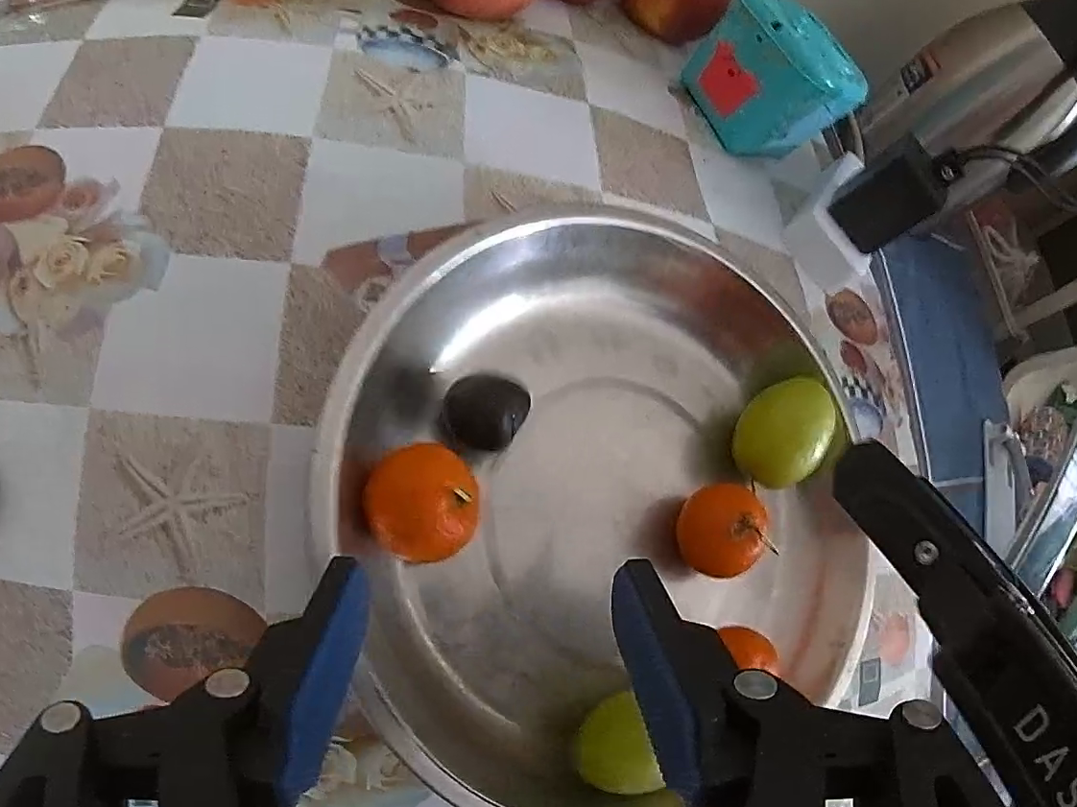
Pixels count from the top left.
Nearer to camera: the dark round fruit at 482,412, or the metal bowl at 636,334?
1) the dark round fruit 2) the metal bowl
1) the dark round fruit
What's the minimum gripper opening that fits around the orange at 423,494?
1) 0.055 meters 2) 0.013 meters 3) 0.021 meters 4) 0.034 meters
4) 0.034 meters
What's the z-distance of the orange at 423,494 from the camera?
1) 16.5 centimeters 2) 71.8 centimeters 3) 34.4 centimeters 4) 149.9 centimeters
1) 16.5 centimeters
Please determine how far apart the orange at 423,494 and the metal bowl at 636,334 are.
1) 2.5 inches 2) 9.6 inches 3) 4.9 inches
3) 4.9 inches
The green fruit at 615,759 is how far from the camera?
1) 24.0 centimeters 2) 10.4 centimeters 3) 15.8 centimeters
3) 15.8 centimeters
